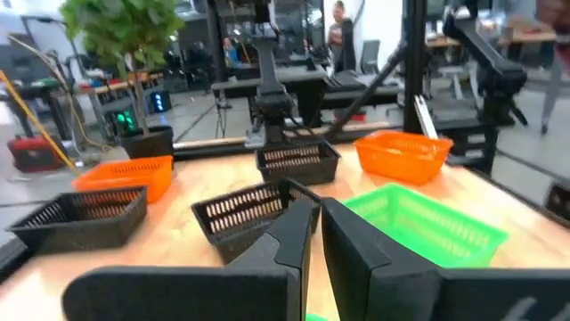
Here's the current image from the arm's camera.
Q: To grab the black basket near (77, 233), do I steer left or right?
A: left
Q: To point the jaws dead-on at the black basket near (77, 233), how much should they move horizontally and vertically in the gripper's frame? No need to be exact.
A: left by 0.30 m, down by 0.17 m
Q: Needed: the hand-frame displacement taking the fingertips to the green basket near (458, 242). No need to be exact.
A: right by 0.18 m, down by 0.14 m, forward by 0.18 m
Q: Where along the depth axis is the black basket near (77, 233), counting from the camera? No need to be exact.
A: about 0.39 m
